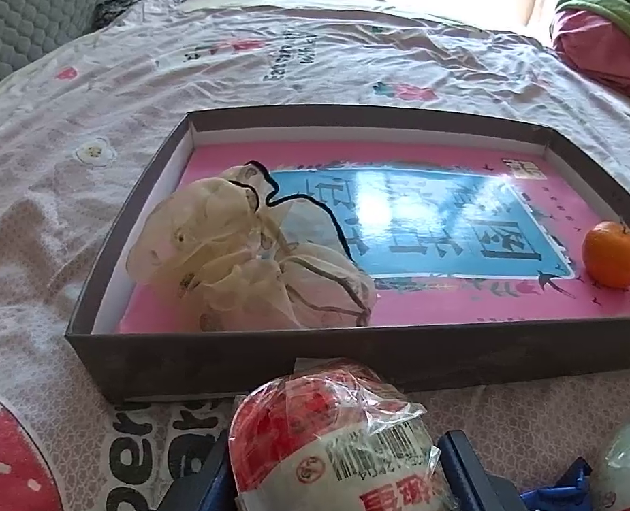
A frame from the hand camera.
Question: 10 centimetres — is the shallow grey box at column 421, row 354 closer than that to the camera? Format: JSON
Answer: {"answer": false}

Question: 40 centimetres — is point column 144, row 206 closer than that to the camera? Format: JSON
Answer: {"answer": true}

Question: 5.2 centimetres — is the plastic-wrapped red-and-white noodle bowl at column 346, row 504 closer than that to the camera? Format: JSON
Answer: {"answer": false}

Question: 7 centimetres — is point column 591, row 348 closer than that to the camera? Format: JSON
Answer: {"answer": false}

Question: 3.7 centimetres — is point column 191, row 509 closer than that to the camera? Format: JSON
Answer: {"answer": false}

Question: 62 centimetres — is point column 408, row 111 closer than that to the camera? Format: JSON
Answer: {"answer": true}

